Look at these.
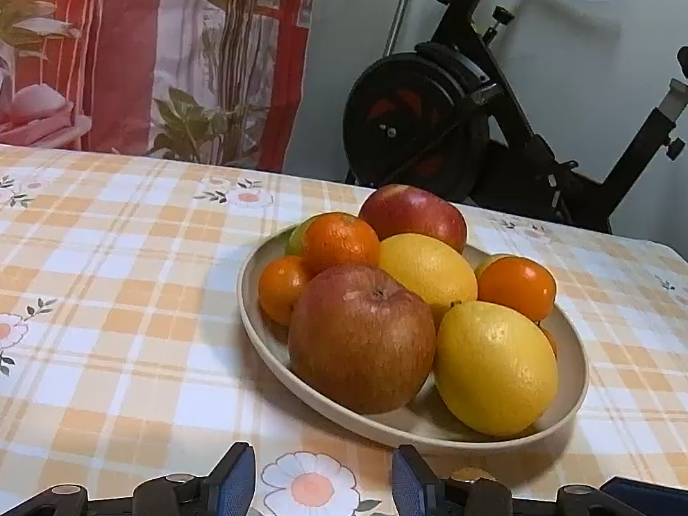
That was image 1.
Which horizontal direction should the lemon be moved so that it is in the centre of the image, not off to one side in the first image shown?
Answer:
Left.
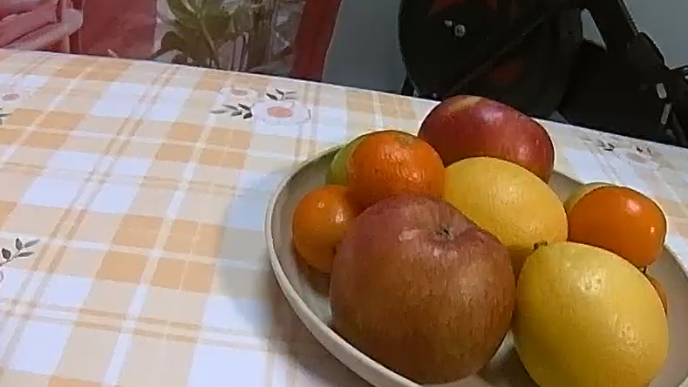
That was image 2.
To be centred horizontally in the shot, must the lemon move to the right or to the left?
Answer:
Left.
